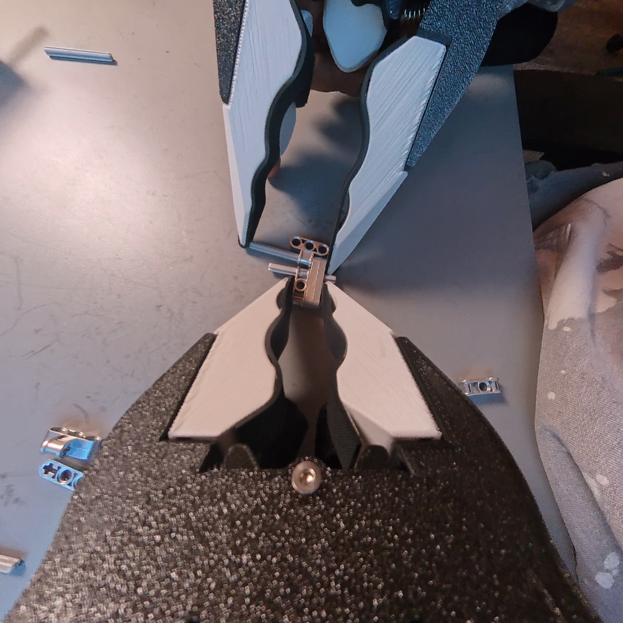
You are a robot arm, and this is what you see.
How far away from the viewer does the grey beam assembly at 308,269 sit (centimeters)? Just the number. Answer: 15.2
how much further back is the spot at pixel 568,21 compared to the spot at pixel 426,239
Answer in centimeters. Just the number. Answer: 110.8
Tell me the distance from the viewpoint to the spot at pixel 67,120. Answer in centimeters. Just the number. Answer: 16.2
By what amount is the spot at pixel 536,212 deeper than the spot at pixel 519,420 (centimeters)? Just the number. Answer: 6.9
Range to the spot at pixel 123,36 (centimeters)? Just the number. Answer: 18.1
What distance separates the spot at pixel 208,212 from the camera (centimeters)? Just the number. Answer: 16.0
